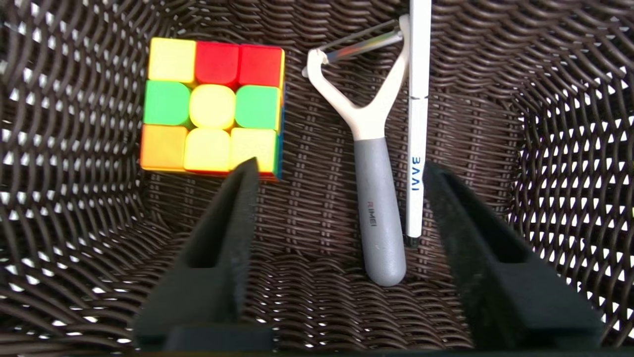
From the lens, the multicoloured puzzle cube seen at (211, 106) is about 13 cm away.
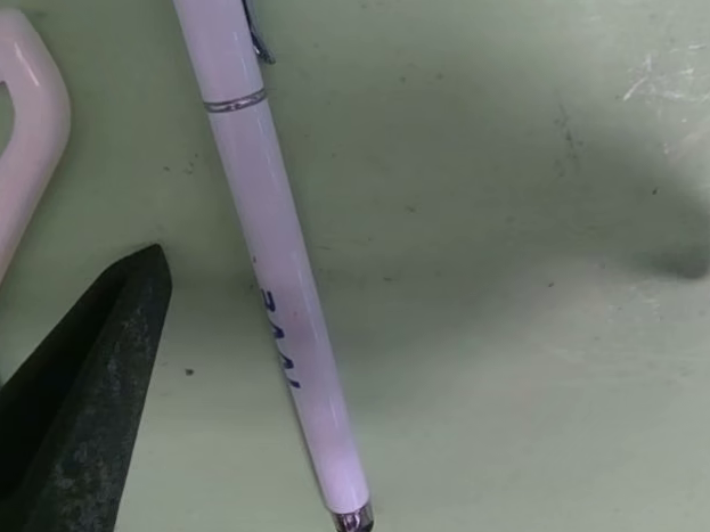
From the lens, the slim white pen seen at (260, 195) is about 11 cm away.
